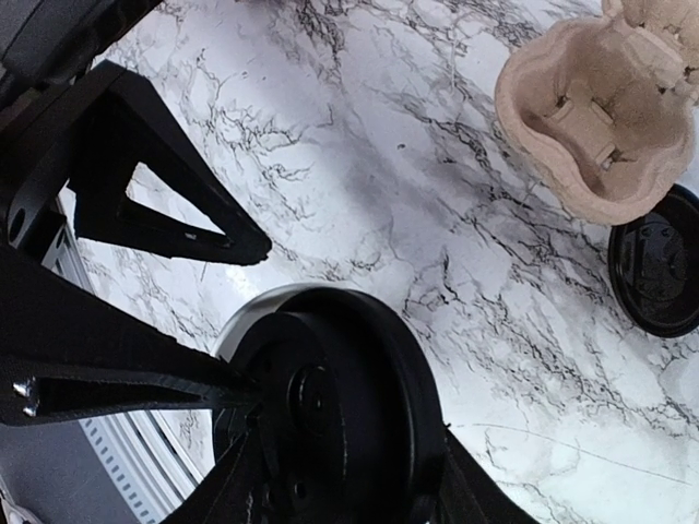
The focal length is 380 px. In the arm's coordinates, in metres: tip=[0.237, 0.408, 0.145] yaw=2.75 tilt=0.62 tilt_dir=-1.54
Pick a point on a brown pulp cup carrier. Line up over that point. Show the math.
Brown pulp cup carrier: pixel (595, 98)
Going straight down, the gripper lands at: (344, 449)
Gap right in the image ≈ 0.132 m
Gap up in the image ≈ 0.157 m
Image right, in the arm's axes = (cos(yaw), sin(yaw)) = (cos(2.75), sin(2.75)) = (-0.924, 0.382)
Image up, in the arm's axes = (-sin(yaw), cos(yaw)) = (-0.382, -0.924)
Move = gap right · image right + gap up · image up = 0.132 · (-0.924, 0.382) + 0.157 · (-0.382, -0.924) = (-0.182, -0.095) m
Target = tip + move = (0.237, 0.408) + (-0.182, -0.095) = (0.055, 0.313) m
Length of the move = √((-0.182)² + (-0.095)²) = 0.205 m
Lined up already (within 0.02 m)? 0.205 ≥ 0.02, so no
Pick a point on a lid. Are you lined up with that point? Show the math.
Lid: pixel (653, 250)
Going straight down, the gripper lands at: (344, 449)
Gap right in the image ≈ 0.161 m
Gap up in the image ≈ 0.063 m
Image right, in the arm's axes = (cos(yaw), sin(yaw)) = (cos(2.75), sin(2.75)) = (-0.924, 0.382)
Image up, in the arm's axes = (-sin(yaw), cos(yaw)) = (-0.382, -0.924)
Move = gap right · image right + gap up · image up = 0.161 · (-0.924, 0.382) + 0.063 · (-0.382, -0.924) = (-0.173, 0.003) m
Target = tip + move = (0.237, 0.408) + (-0.173, 0.003) = (0.064, 0.411) m
Length of the move = √((-0.173)² + 0.003²) = 0.173 m
Lined up (within 0.02 m)? 0.173 ≥ 0.02, so no
